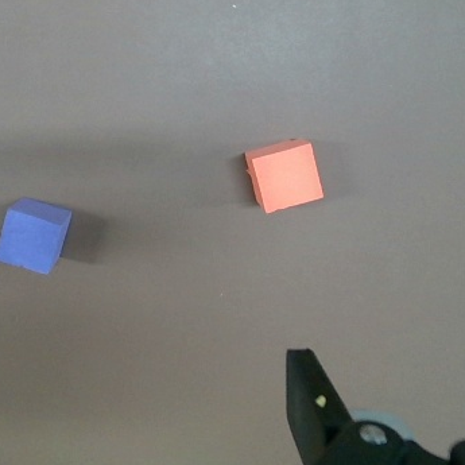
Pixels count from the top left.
Width-wise, the loose purple block @ (x=33, y=235) comes in at 66 millimeters.
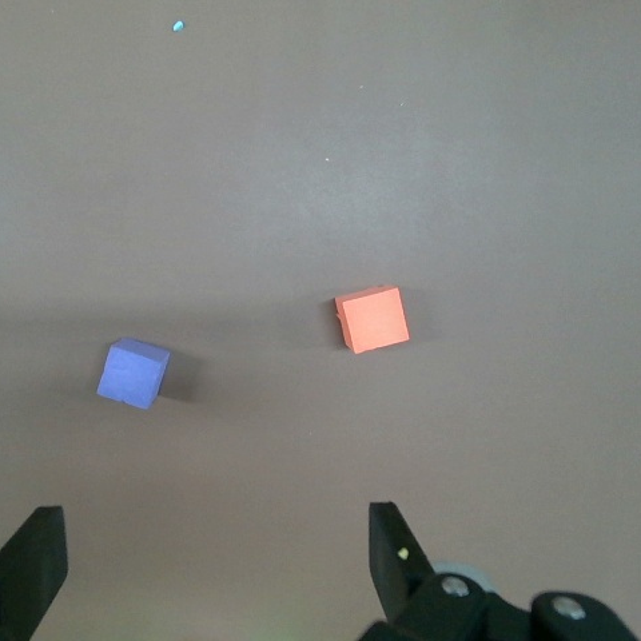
Width-wise, the spare purple block @ (x=132, y=373) comes in at 68 millimeters.
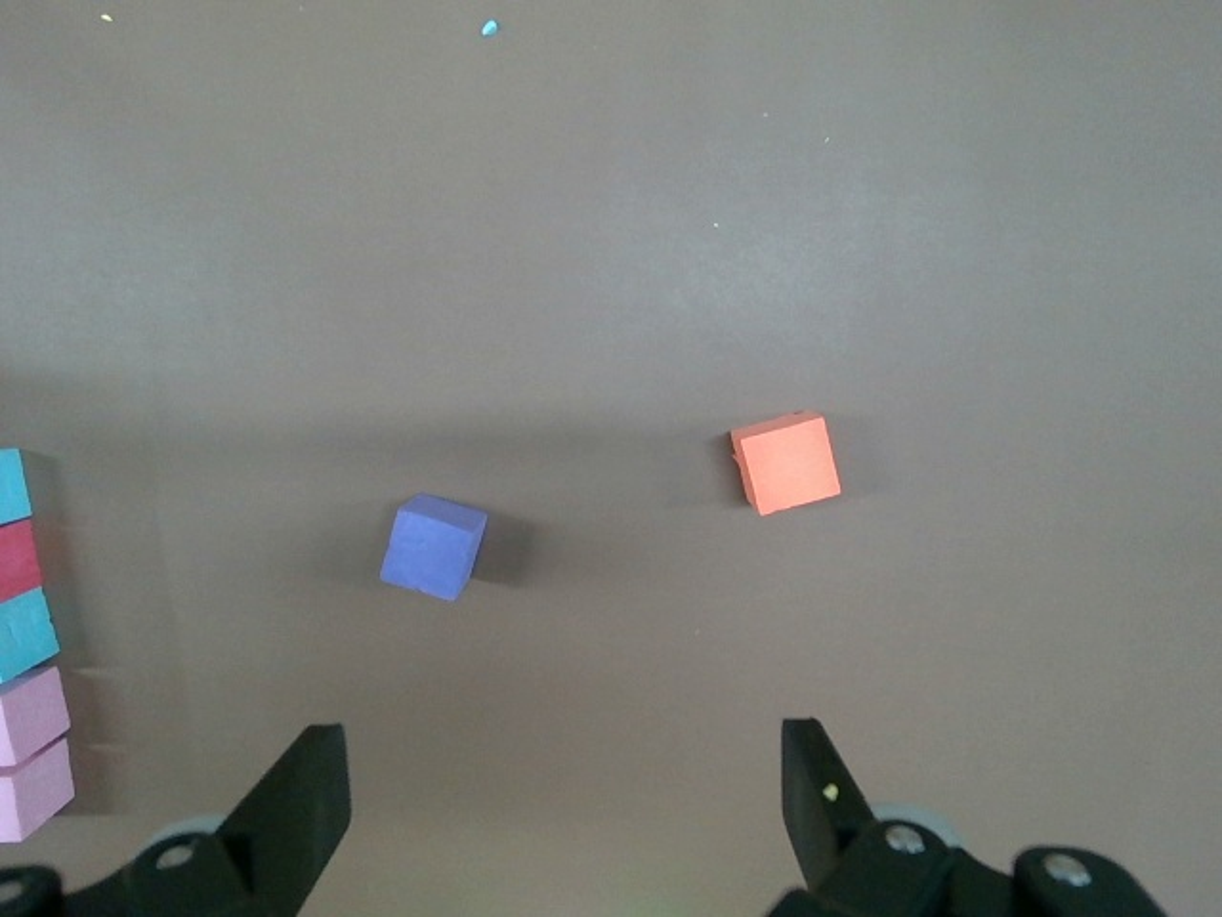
Width-wise, the loose purple cube @ (x=434, y=547) comes in at 67 millimeters.
